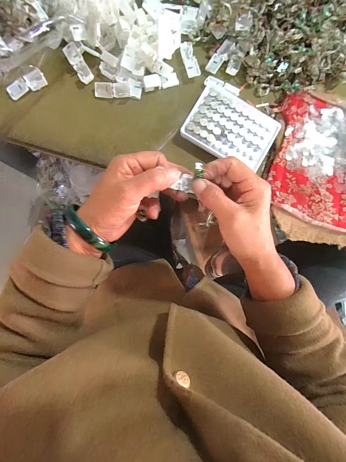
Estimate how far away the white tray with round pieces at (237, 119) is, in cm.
34.8
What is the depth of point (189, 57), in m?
0.354
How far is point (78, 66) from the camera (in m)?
0.331
